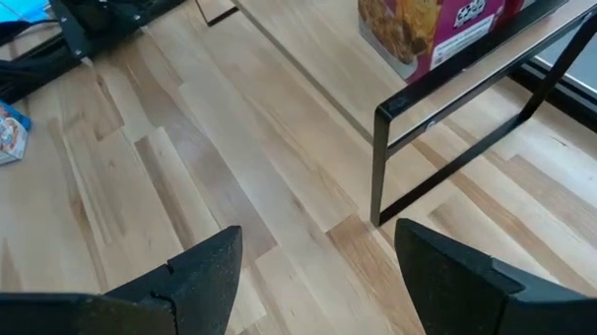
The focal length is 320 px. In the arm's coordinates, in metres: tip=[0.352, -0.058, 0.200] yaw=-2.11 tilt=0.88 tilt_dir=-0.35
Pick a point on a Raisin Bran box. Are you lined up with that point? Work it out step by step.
Raisin Bran box: pixel (418, 31)
Spot straight below the gripper: (350, 305)
Offset right in the image: about 0.053 m
Offset up in the image: about 0.108 m
Image right, in the arm's axes = (cos(yaw), sin(yaw)) = (cos(-2.11), sin(-2.11)) = (-0.513, -0.858)
Image up, in the arm's axes = (-sin(yaw), cos(yaw)) = (0.858, -0.513)
Move = offset right * image right + offset up * image up = 0.053 * (-0.513, -0.858) + 0.108 * (0.858, -0.513) = (0.065, -0.101) m
New position = tip + move = (0.352, -0.058) + (0.065, -0.101) = (0.417, -0.159) m
Distance to move = sqrt(0.065^2 + (-0.101)^2) = 0.120 m
Lined up (within 0.02 m)? 0.120 >= 0.02, so no
